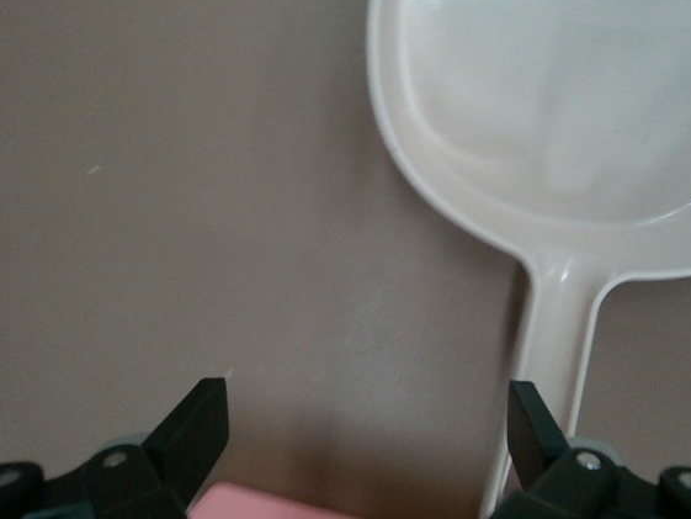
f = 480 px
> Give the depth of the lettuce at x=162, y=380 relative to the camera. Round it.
No lettuce in view, so I can't say.
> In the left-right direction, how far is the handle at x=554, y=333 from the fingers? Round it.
right 0.09 meters
